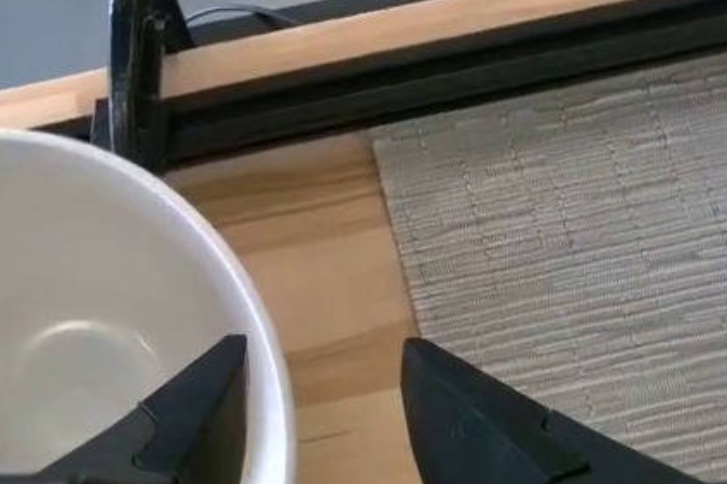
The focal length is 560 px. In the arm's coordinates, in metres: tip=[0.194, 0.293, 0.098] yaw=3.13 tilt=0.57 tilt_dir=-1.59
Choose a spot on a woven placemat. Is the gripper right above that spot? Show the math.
Woven placemat: at (624, 247)
Going straight down, the gripper lands at: (311, 381)
Gap right in the picture ≈ 0.117 m
Gap up in the picture ≈ 0.049 m
Picture right, in the arm's axes = (cos(yaw), sin(yaw)) = (cos(3.13), sin(3.13)) = (-1.000, 0.012)
Picture up, in the arm's axes = (-sin(yaw), cos(yaw)) = (-0.012, -1.000)
Move = gap right * picture right + gap up * picture up = 0.117 * (-1.000, 0.012) + 0.049 * (-0.012, -1.000) = (-0.118, -0.048) m
Goal = tip + move = (0.194, 0.293) + (-0.118, -0.048) = (0.076, 0.245) m
Length of the move = sqrt((-0.118)^2 + (-0.048)^2) = 0.127 m
Lined up (within 0.02 m)? 0.127 >= 0.02, so no
